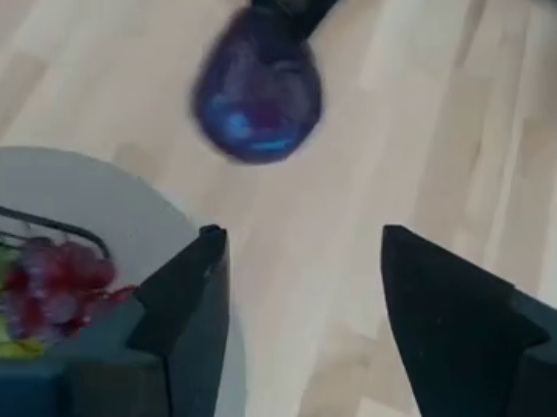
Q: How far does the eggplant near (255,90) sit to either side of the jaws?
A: left by 0.9 cm
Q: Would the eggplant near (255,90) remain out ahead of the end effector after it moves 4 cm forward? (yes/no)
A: yes
